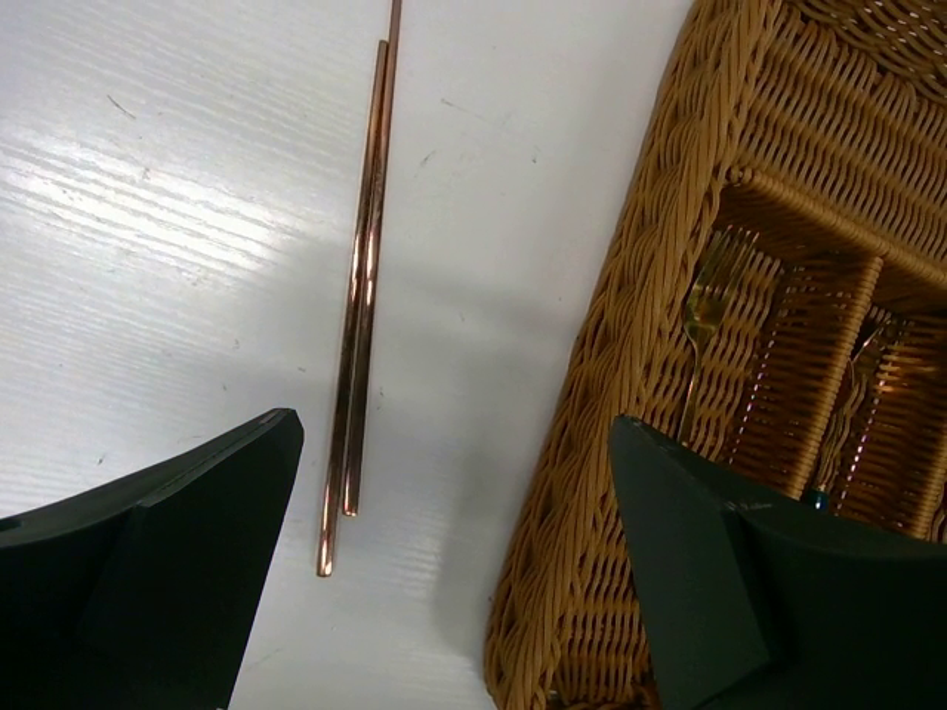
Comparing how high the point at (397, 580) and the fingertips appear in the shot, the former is lower.
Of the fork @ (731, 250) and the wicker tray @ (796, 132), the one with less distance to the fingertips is the fork.
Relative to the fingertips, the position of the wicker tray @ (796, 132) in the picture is higher.
